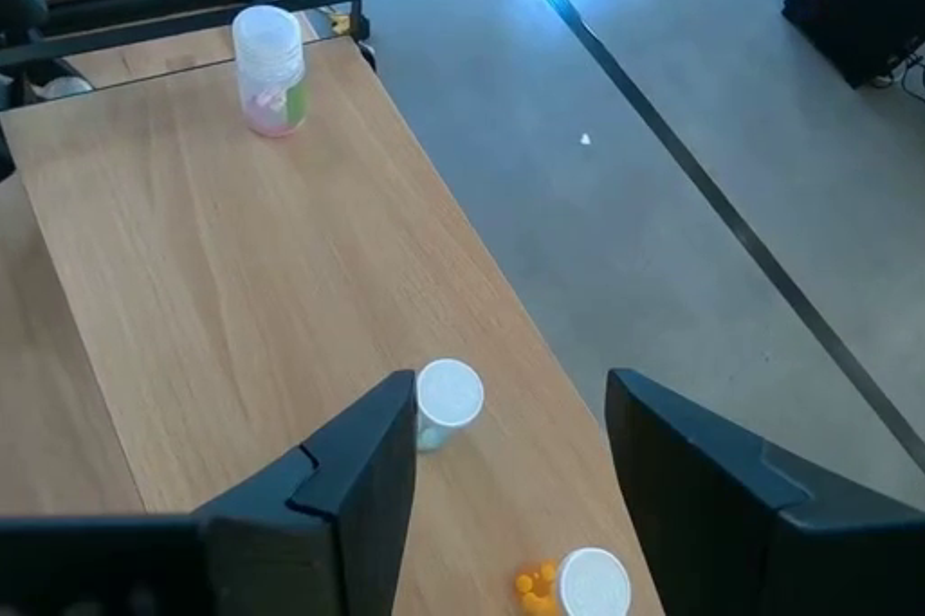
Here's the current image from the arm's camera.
I need the pinkish bottle at pixel x=267, y=69 at the white-capped bottle at pixel x=448, y=406. Do I move it left or right in the picture?
Answer: Right.
Does the pinkish bottle at pixel x=267, y=69 measure under 0.71 inches across?
Answer: No.
Down or up in the picture: which way must the pinkish bottle at pixel x=267, y=69 go to end up at the white-capped bottle at pixel x=448, y=406?
Answer: Down.
